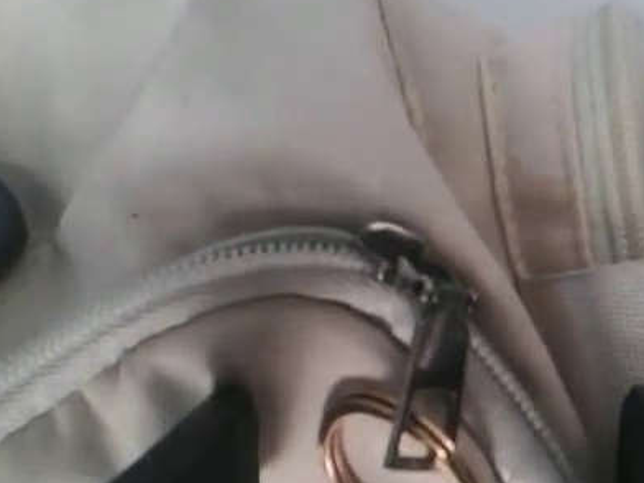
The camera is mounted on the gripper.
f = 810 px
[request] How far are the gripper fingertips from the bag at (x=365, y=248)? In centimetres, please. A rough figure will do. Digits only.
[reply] 3
